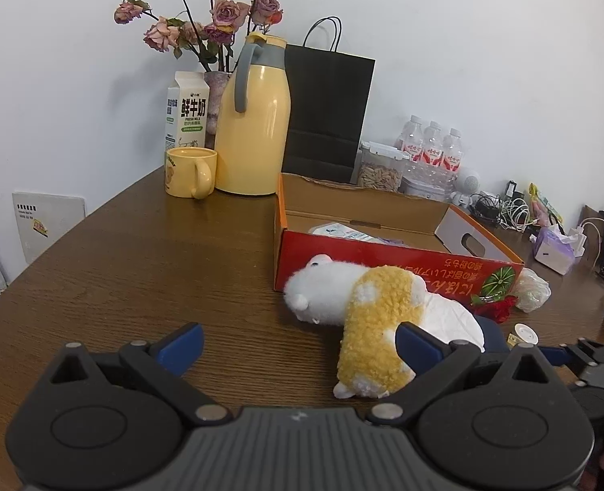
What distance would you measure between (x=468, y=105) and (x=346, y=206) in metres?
0.569

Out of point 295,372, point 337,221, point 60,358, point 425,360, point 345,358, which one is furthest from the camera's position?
point 337,221

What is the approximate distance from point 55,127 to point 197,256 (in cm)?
87.1

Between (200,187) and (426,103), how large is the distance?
0.642 metres

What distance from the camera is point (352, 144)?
26.10 inches

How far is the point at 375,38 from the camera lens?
64.0 cm

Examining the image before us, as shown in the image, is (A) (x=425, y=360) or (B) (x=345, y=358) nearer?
(A) (x=425, y=360)

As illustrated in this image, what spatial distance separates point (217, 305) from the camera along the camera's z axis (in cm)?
27.9

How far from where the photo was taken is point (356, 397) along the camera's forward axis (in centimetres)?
20.9

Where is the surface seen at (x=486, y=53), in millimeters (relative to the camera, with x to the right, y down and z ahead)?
(550, -573, 635)

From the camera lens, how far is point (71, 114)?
67.8 cm

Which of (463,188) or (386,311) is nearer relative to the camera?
(386,311)

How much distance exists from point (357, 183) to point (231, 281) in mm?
485

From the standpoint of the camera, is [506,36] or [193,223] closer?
[193,223]

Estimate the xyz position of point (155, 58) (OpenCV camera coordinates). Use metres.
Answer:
(-0.400, -0.515, 0.639)

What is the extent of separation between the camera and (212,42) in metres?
0.539

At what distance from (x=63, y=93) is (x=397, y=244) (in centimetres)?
105.1

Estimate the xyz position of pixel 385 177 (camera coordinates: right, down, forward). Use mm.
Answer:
(196, -159, 680)

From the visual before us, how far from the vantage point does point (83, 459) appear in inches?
1.34

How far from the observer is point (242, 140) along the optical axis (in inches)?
20.31

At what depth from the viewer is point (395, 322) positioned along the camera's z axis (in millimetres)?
194

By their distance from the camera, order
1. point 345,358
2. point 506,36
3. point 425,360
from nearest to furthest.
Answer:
point 425,360, point 345,358, point 506,36

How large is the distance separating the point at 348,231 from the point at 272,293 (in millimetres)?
128
